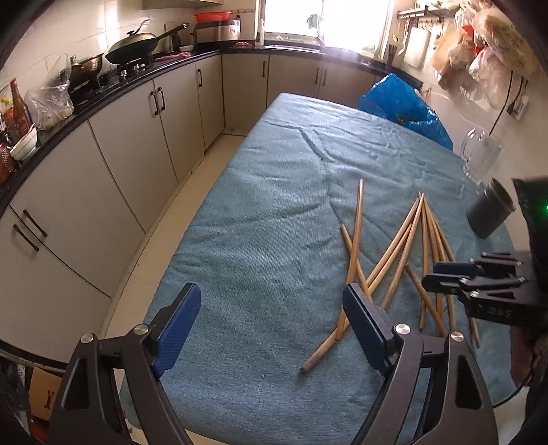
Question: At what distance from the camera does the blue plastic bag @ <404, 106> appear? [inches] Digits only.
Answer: 25.2

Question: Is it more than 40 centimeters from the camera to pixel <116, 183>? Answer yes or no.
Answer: Yes.

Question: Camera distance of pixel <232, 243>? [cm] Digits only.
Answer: 21.5

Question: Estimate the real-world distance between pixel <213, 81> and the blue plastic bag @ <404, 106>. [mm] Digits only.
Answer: 1222

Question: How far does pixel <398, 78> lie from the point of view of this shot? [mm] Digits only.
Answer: 559

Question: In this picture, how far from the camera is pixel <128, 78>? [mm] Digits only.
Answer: 598

